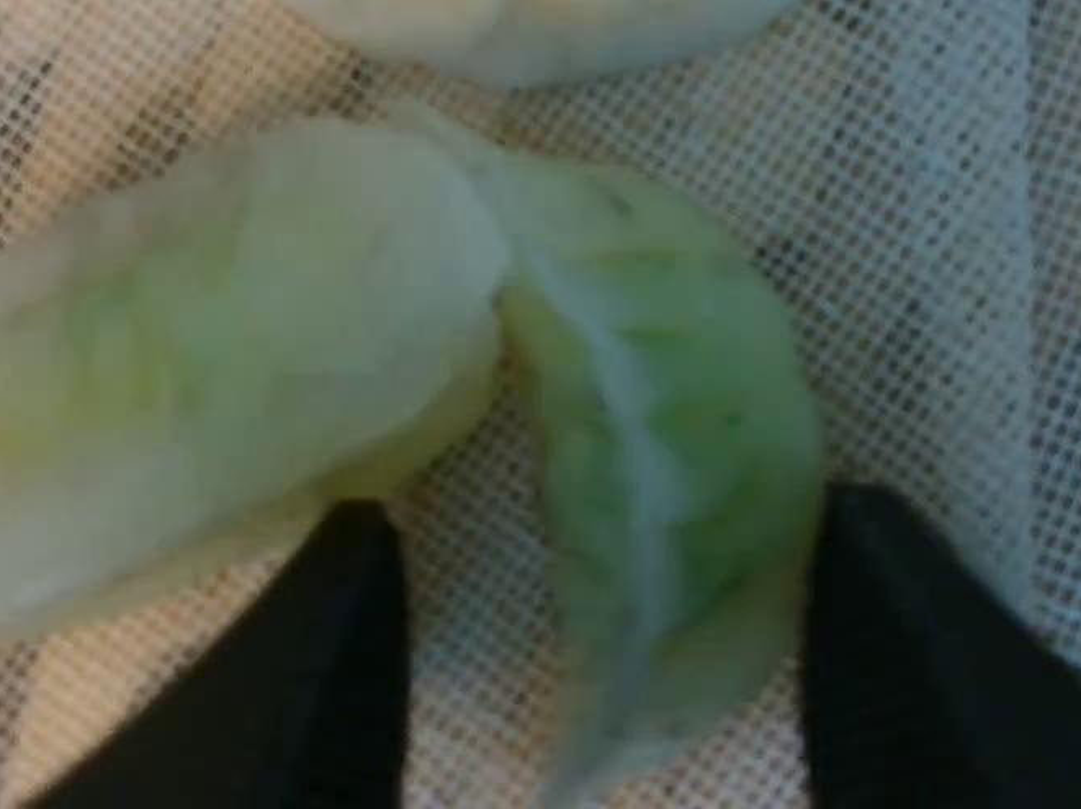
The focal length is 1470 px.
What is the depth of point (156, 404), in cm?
10.0
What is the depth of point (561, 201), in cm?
10.4
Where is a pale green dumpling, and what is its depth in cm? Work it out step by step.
Position in the image: (197, 370)
Edges: (43, 231), (203, 571)
Size in the image = sqrt((203 - 43)^2 + (571 - 231)^2) = 376 px
True size: about 2.8 cm
Distance from the camera = focal length * true size / size in the image = 1470 * 2.8 / 376 = 10.9 cm
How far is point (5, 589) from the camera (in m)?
0.101
